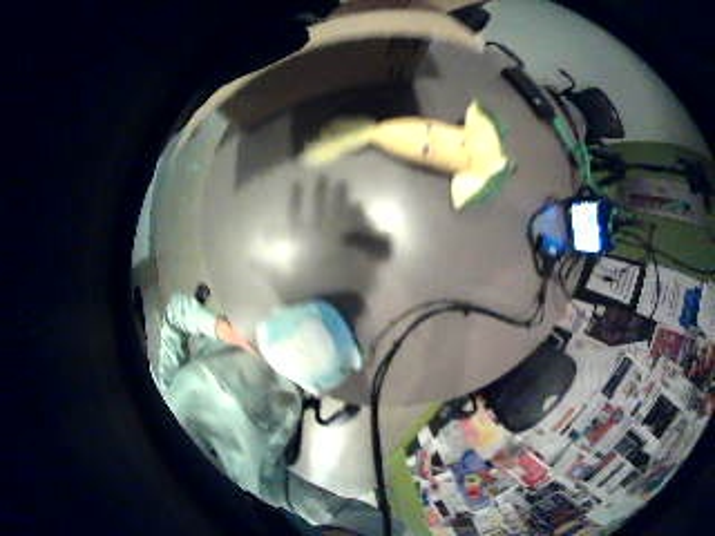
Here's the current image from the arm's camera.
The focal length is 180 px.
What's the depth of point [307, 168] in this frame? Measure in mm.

Roughly 185 mm

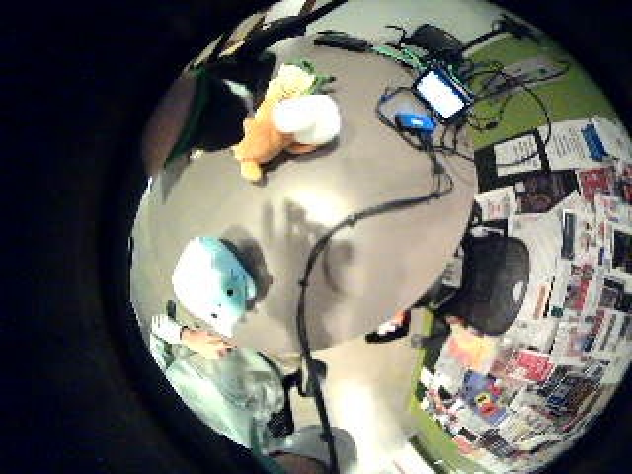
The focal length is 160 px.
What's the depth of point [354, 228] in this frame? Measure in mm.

Roughly 250 mm

